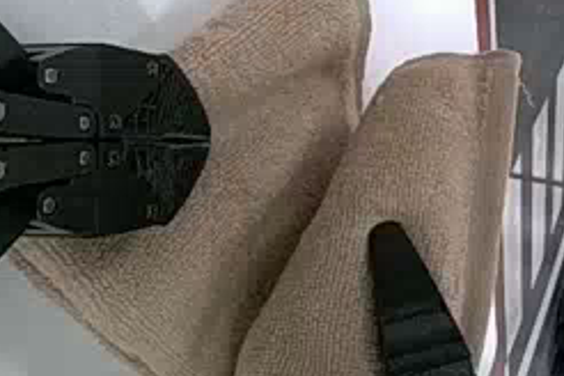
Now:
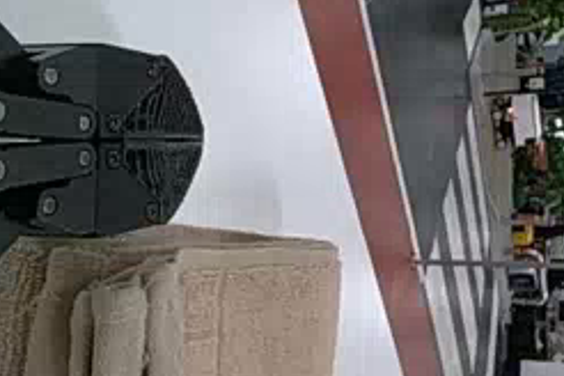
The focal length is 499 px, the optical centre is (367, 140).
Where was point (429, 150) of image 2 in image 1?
[530, 65]
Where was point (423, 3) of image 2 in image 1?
out of view
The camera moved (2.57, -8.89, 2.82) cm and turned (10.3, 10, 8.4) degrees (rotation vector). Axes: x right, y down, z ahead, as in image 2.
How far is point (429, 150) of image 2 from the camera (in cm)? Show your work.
Match in image 1: (530, 65)
Lens distortion: small
Corrected for the turn = (530, 65) rotated by (-10.3, -10, -8.4) degrees = (431, 141)
Shift in y = 141 − 150 = -9 px, too small to triangulate
Depth by eye ≈ 431.0 cm
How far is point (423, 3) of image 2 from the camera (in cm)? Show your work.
Match in image 1: out of view, so can't triangulate
Depth by eye ≈ 435.6 cm
